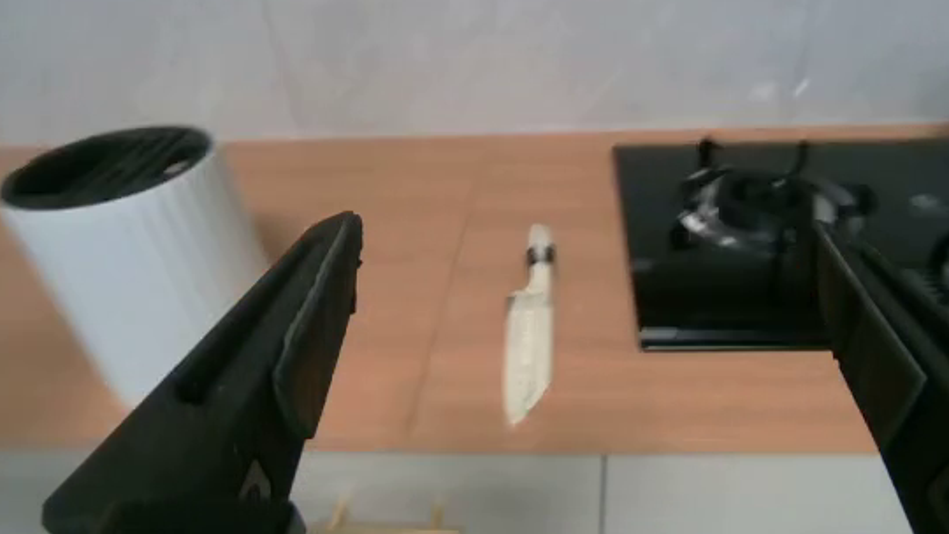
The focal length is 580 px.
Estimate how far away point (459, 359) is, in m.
0.54
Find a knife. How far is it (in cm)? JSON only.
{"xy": [529, 336], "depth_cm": 54.0}
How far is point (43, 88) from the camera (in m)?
0.95
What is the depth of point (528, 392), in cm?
49.2
